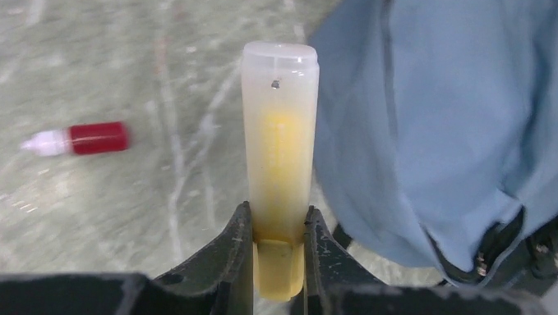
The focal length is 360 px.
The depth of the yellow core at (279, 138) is eleven centimetres.
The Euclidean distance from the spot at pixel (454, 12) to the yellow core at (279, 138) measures twenty-seven centimetres.
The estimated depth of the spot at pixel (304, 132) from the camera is eleven centimetres.
